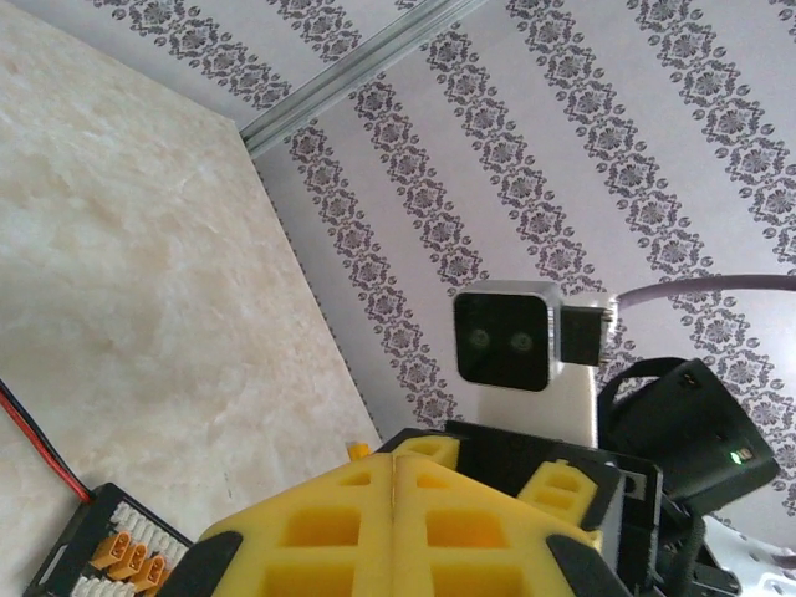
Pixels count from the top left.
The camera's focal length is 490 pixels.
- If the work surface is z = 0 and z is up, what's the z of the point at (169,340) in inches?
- 0.0 inches
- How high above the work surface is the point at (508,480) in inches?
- 9.9 inches
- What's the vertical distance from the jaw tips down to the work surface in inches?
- 10.1 inches
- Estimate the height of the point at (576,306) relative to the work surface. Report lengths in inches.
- 12.0 inches
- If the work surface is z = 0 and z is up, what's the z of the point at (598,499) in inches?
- 11.1 inches
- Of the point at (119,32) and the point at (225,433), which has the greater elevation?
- the point at (119,32)
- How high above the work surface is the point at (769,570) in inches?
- 13.4 inches
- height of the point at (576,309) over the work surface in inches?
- 12.0 inches
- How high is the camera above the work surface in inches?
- 11.7 inches
